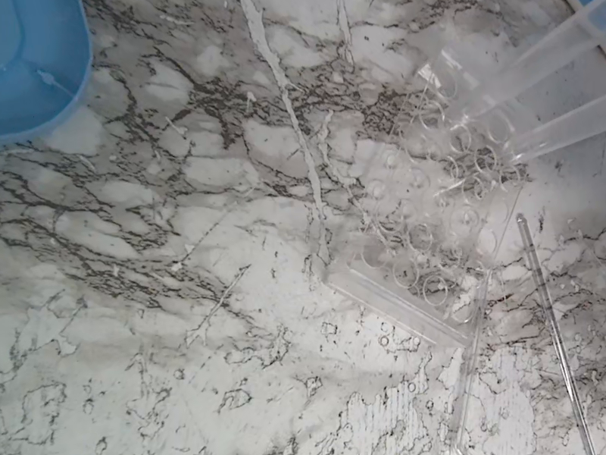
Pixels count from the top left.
Find the depth of the spot at pixel (417, 411). Measure in centimetres. The camera is 27.6 cm from the spot at pixel (417, 411).
Is the spot at pixel (126, 89) located more distant from the camera compared to the spot at pixel (535, 169)? No
what's the real distance the spot at pixel (45, 322) to the spot at pixel (417, 411)
Measure in centimetres. I'd say 18.5 cm.
Please report the distance between the lens and the spot at pixel (590, 208). Measure in centimetres. The spot at pixel (590, 208) sits about 33.5 cm away.
